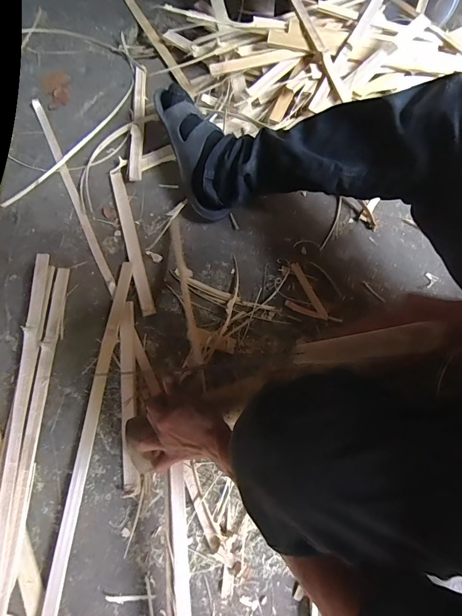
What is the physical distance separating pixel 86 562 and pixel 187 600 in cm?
16.5

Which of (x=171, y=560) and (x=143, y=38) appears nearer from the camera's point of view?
(x=171, y=560)

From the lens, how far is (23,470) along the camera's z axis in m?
0.519

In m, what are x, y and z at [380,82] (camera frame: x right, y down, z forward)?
(0.273, -0.411, 0.636)

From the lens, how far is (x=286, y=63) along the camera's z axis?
0.640 meters

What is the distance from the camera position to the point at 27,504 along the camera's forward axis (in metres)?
0.516

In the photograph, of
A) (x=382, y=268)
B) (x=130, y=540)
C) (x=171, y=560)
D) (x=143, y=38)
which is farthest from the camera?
(x=143, y=38)

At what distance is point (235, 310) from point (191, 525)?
326mm

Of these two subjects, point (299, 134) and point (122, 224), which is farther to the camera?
point (122, 224)

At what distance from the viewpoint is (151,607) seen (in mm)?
473

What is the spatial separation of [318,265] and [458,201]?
0.782ft

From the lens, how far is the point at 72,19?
808mm

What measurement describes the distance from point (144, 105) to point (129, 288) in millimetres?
388

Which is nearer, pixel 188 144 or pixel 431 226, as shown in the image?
pixel 431 226

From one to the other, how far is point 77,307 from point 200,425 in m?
0.333

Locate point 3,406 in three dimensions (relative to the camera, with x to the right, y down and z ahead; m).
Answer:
(-0.367, 0.159, 0.563)

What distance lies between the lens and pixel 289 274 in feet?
1.961

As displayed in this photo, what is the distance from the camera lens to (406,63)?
61.6 cm

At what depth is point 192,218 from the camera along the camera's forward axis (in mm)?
645

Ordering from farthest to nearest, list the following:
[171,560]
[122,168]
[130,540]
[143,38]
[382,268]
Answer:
[143,38] > [122,168] > [382,268] > [130,540] > [171,560]

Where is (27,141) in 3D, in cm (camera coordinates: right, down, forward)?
(-41.1, -33.5, 70.4)

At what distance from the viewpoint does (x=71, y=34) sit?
0.791 meters

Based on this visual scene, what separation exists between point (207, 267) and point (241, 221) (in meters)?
0.107
